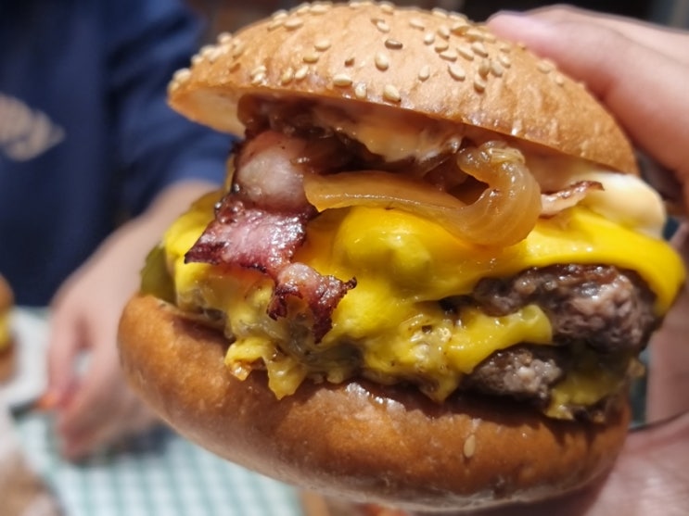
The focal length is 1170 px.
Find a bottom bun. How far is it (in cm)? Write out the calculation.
Location: (357, 426)
Opposite edges: (127, 374), (606, 471)
Size in pixels = sqrt((606 - 127)**2 + (471 - 374)**2) = 489 px
Physical size ~ 9.8 cm
Depth = focal length * physical size / size in pixels = 1170 * 9.8 / 489 = 23.4 cm
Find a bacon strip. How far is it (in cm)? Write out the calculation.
Location: (270, 257)
Opposite edges: (216, 216), (335, 307)
Size in pixels = sqrt((335 - 216)**2 + (307 - 216)**2) = 150 px
Physical size ~ 3.0 cm
Depth = focal length * physical size / size in pixels = 1170 * 3.0 / 150 = 23.4 cm
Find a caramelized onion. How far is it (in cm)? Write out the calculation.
Location: (441, 207)
Opposite edges: (306, 190), (540, 199)
Size in pixels = sqrt((540 - 306)**2 + (199 - 190)**2) = 234 px
Physical size ~ 4.6 cm
Depth = focal length * physical size / size in pixels = 1170 * 4.6 / 234 = 23.0 cm
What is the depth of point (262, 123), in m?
0.252
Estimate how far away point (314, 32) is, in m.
0.239
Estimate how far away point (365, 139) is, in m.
0.236
